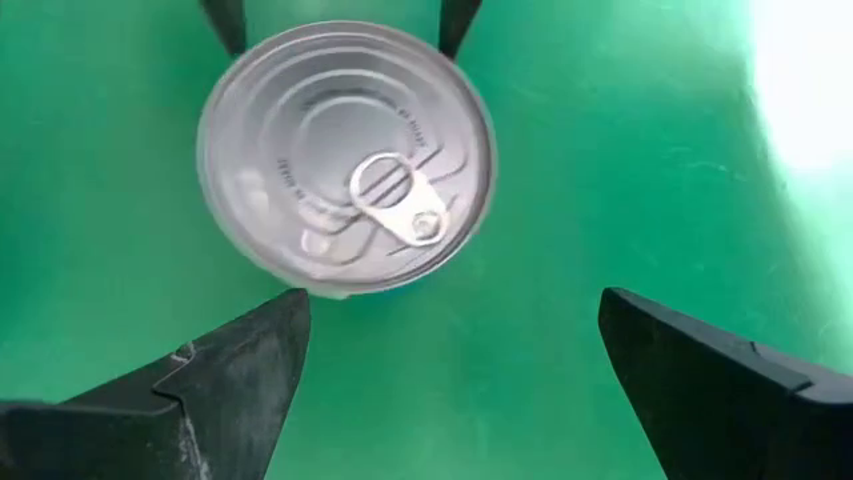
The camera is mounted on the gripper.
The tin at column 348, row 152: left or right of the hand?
left
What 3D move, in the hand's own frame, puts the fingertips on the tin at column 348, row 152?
left: 3.4 centimetres, then up: 3.4 centimetres, then forward: 3.6 centimetres
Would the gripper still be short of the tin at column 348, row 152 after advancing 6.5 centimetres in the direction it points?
no
